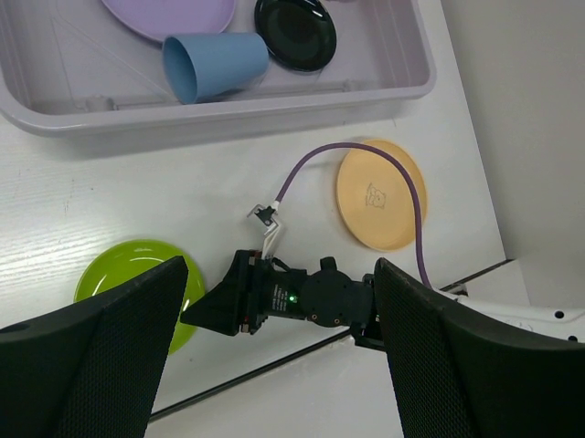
If a pan meant to centre the green plate located at column 126, row 260 went the right way but far too far, which edge of the view would the green plate located at column 126, row 260 drift toward, left or right? Return JSON. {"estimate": "right"}
If you stood in front of the camera looking at it, would the green plate located at column 126, row 260 be on your right? Return JSON. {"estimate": "yes"}
